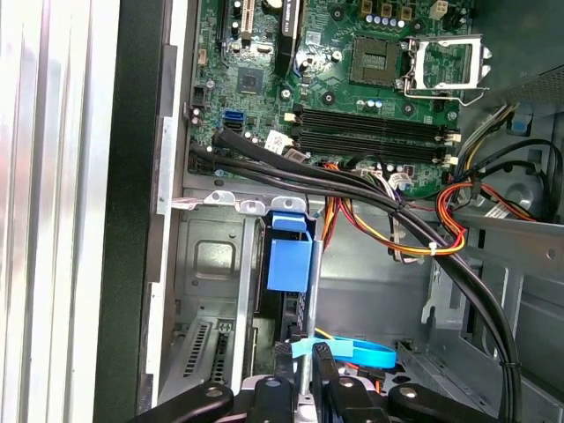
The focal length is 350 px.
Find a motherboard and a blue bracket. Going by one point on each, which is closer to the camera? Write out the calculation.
Motherboard: at (300, 75), depth ≈ 30.8 cm
Blue bracket: at (291, 256), depth ≈ 17.8 cm
Comparison: 17.8 < 30.8
Closer to the camera: blue bracket
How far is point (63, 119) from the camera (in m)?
0.31
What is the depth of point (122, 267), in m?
0.15
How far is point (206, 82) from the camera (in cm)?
30.2
